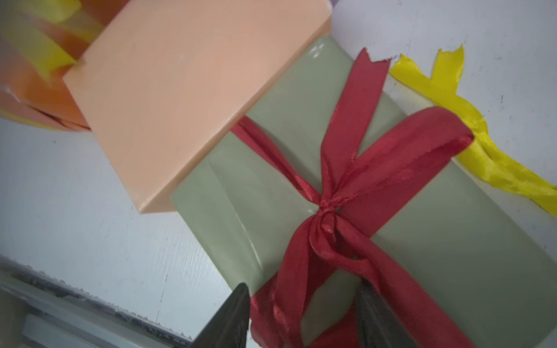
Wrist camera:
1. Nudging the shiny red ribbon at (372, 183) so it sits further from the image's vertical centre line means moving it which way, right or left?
Right
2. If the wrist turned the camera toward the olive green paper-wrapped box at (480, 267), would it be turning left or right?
Right
